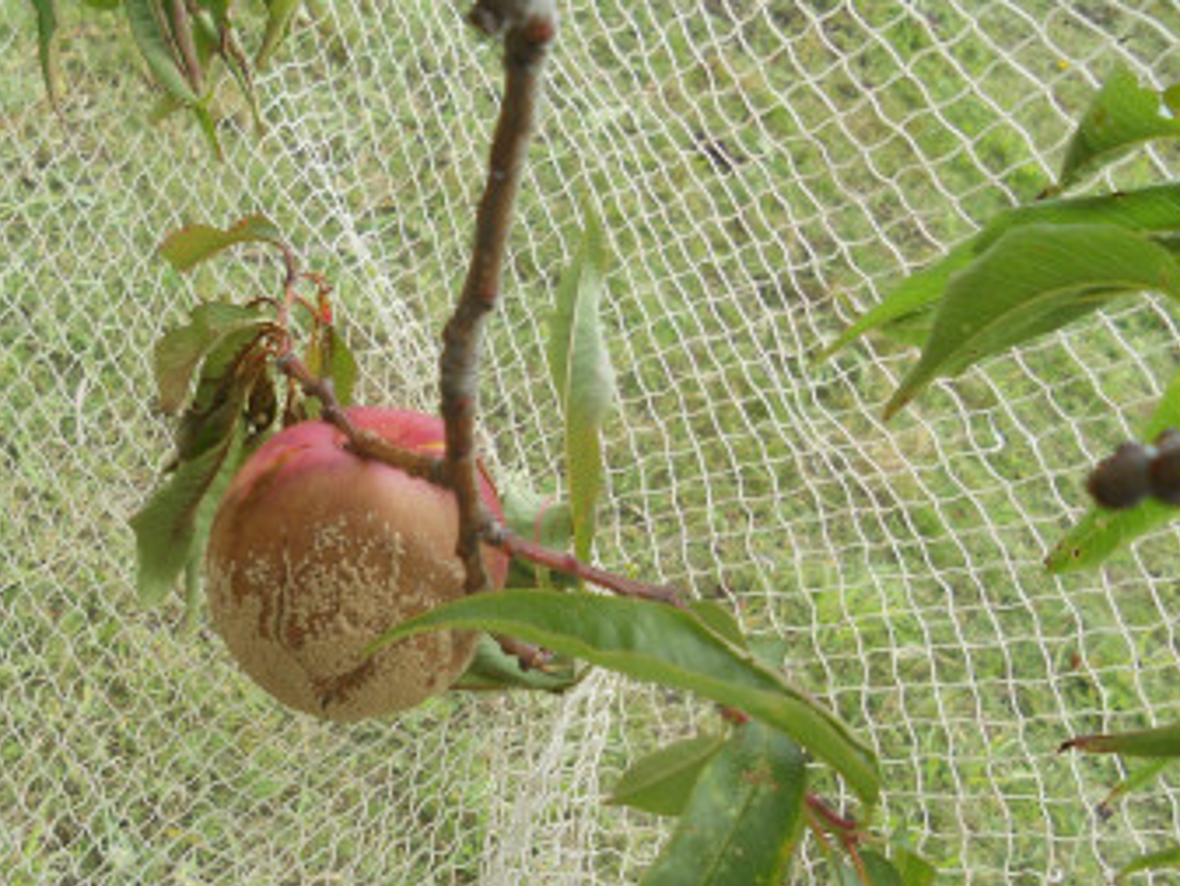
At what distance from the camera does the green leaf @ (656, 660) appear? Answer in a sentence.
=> It's about 32.8 cm away.
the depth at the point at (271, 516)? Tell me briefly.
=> Somewhere near 47.4 cm.
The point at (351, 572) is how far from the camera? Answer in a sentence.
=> The point at (351, 572) sits about 46.8 cm away.
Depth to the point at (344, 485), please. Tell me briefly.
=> Close to 46.7 cm.
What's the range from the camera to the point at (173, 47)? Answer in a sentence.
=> The camera is 50.1 cm from the point at (173, 47).
